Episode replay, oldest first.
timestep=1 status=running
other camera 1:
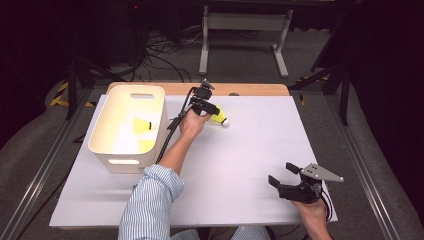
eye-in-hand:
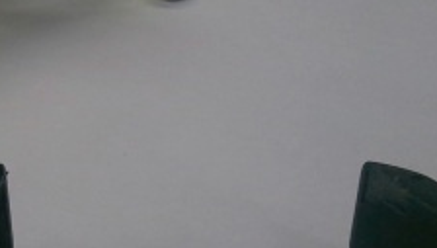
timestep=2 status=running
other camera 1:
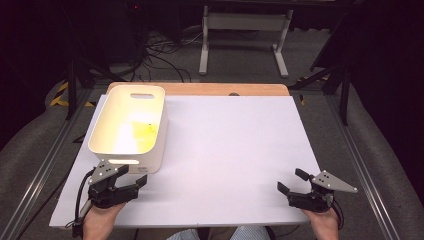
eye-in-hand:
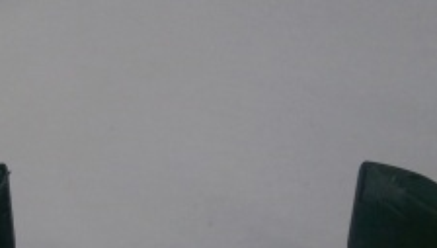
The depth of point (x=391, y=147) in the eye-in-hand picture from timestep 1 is 194 mm.
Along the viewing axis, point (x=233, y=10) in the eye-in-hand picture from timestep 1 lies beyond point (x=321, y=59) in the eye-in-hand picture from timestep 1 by 54 mm.
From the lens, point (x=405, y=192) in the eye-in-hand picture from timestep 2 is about 85 mm away.
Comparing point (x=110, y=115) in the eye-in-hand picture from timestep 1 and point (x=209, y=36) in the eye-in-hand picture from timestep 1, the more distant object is point (x=209, y=36) in the eye-in-hand picture from timestep 1.
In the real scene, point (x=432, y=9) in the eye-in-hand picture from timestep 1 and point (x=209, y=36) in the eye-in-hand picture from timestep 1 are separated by 135 mm, point to point.
